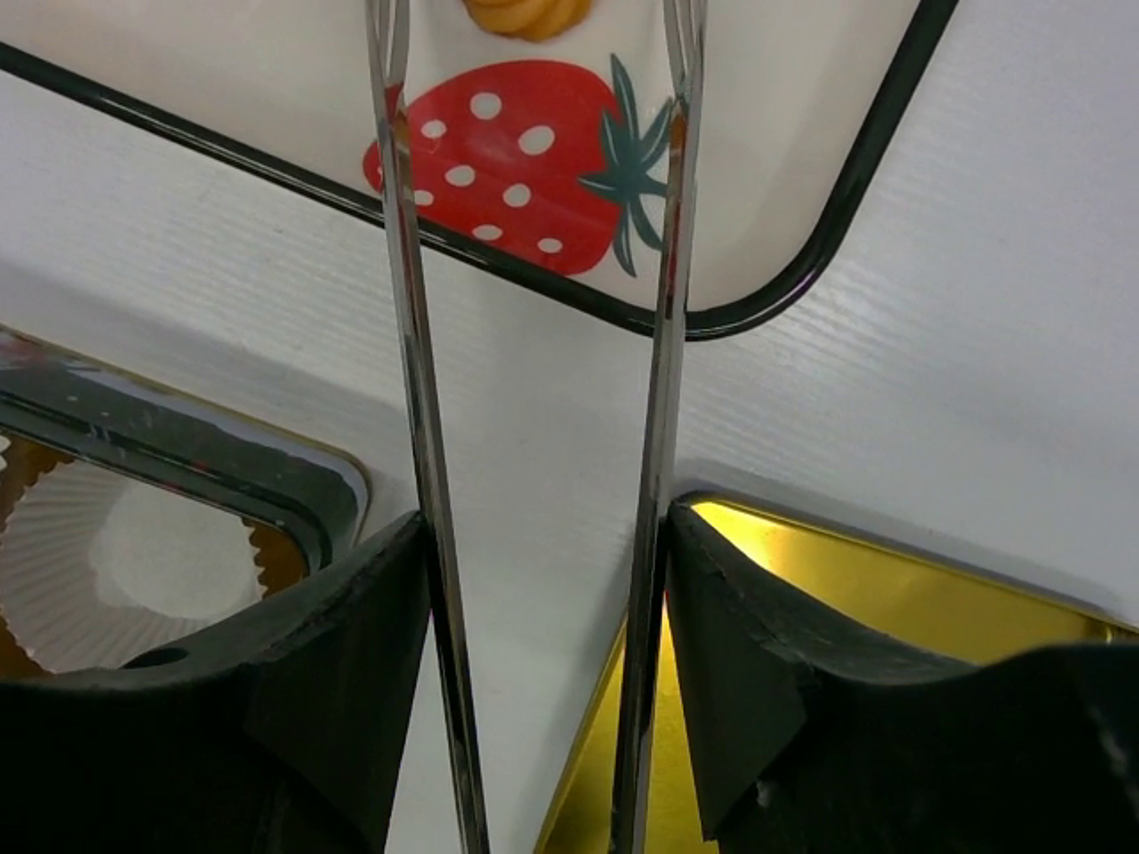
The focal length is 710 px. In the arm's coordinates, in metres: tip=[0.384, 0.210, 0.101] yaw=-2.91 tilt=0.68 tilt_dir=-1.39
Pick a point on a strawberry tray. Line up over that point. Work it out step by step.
Strawberry tray: pixel (536, 96)
Going straight down, the gripper lands at: (548, 449)
Offset right in the picture ~ -0.001 m
Offset up in the picture ~ 0.101 m
Picture right, in the arm's axes = (cos(yaw), sin(yaw)) = (cos(-2.91), sin(-2.91)) = (-0.973, -0.230)
Picture up, in the arm's axes = (-sin(yaw), cos(yaw)) = (0.230, -0.973)
Move = offset right * picture right + offset up * picture up = -0.001 * (-0.973, -0.230) + 0.101 * (0.230, -0.973) = (0.024, -0.098) m
New position = tip + move = (0.384, 0.210) + (0.024, -0.098) = (0.408, 0.112) m
Distance to move = sqrt(0.024**2 + (-0.098)**2) = 0.101 m
Already lined up (within 0.02 m)? 0.101 >= 0.02, so no
